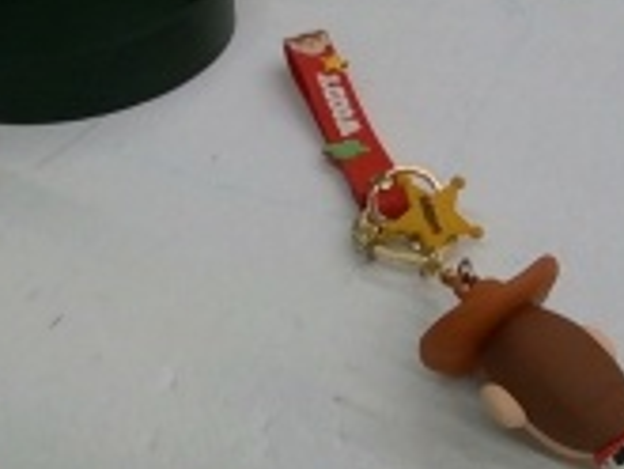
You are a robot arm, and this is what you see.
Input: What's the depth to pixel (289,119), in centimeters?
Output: Looks like 31.0 centimeters.
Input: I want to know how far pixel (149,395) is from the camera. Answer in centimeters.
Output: About 21.3 centimeters.
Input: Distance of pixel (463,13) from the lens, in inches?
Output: 14.6 inches or so.
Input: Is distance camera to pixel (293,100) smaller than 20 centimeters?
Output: No
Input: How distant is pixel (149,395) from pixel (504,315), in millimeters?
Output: Straight line: 91 millimeters.
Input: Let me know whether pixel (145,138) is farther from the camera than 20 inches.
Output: No
